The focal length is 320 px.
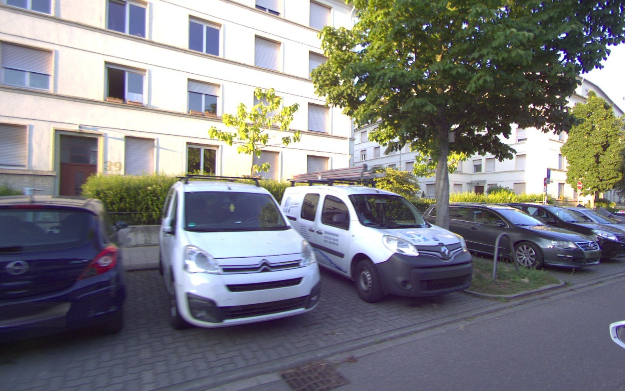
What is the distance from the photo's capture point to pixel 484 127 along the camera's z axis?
8235 mm

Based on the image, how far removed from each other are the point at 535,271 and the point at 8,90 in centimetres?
1816

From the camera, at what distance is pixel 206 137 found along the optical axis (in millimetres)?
16216

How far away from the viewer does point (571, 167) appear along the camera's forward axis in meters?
29.8

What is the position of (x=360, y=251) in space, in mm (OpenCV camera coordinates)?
(685, 770, 4834)

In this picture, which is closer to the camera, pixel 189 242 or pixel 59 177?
pixel 189 242

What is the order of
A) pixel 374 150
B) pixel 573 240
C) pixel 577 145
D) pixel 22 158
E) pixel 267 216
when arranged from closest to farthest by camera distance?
pixel 267 216 → pixel 573 240 → pixel 22 158 → pixel 577 145 → pixel 374 150

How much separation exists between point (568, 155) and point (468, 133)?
1147 inches

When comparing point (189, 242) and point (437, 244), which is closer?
point (189, 242)

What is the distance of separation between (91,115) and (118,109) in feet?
3.34

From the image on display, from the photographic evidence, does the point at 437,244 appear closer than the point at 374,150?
Yes

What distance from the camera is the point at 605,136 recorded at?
28077 millimetres

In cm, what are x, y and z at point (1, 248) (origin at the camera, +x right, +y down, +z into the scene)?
(-271, 42, 277)

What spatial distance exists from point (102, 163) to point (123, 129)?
1664 millimetres

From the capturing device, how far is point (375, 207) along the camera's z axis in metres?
6.97

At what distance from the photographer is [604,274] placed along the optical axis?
7.12 m

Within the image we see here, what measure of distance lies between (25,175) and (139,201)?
7.89m

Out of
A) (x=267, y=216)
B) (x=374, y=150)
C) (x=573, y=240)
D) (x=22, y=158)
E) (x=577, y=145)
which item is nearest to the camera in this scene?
(x=267, y=216)

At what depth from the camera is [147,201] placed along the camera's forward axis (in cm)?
869

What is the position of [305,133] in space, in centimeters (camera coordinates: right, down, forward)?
(-56, -371, 1911)

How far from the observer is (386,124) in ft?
29.0

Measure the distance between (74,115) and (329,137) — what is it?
12764 mm

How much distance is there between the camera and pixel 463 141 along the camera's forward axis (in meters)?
8.18
